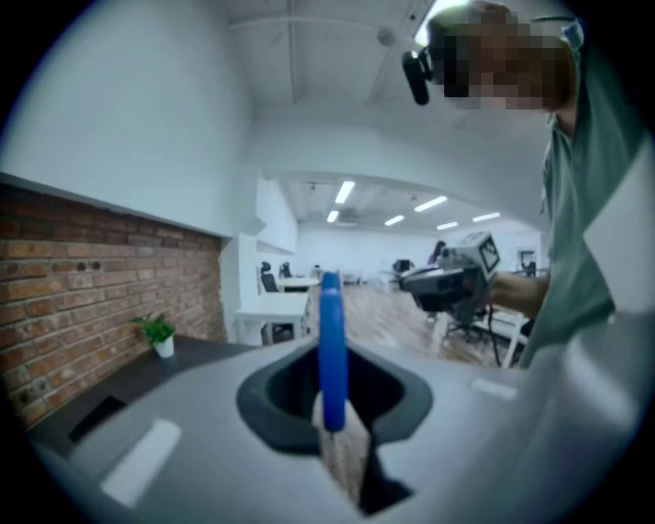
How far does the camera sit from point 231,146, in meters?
1.02 meters.
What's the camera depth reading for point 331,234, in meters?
6.32 meters.
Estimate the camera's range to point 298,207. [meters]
5.12 meters.
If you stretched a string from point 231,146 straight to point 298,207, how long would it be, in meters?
4.20 meters.
